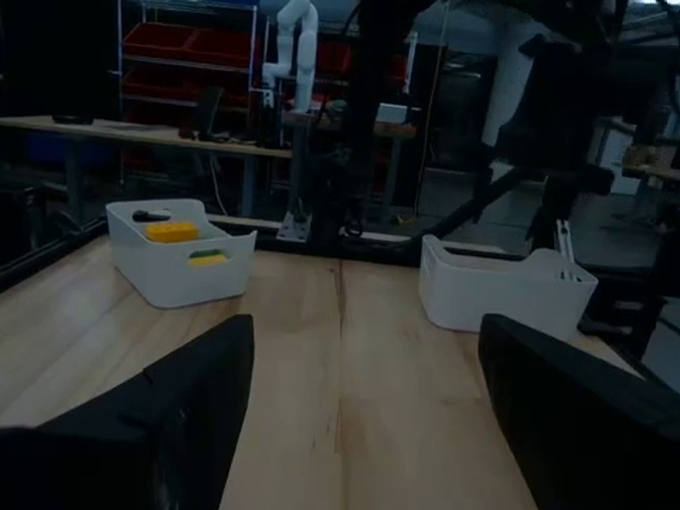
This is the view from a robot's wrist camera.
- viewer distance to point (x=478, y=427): 385 millimeters
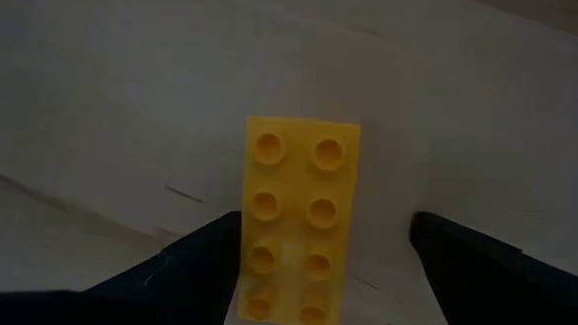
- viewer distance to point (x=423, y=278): 106 millimeters
